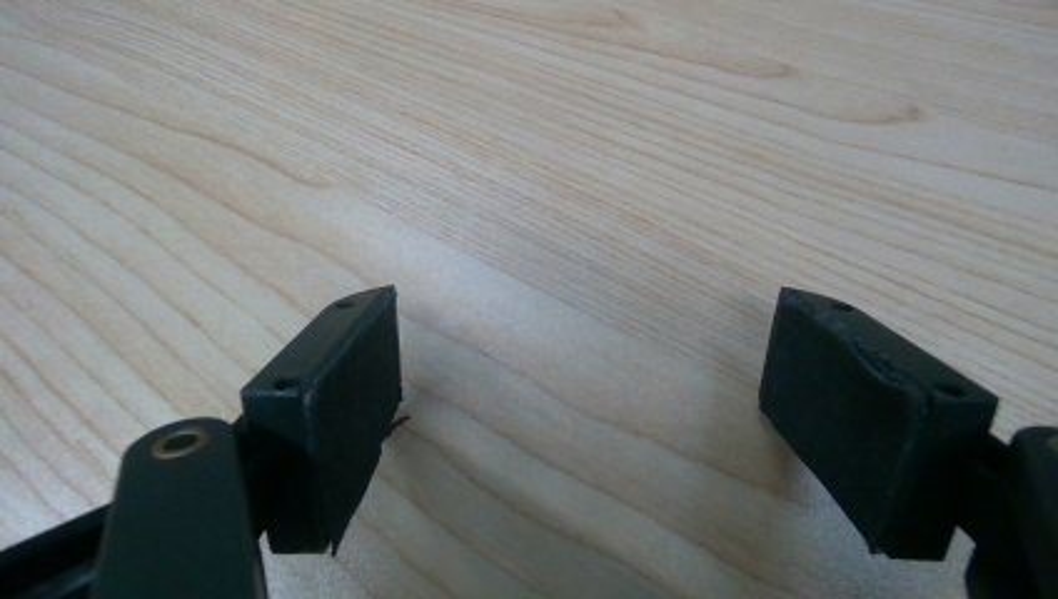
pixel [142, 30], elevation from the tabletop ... 0.0 cm
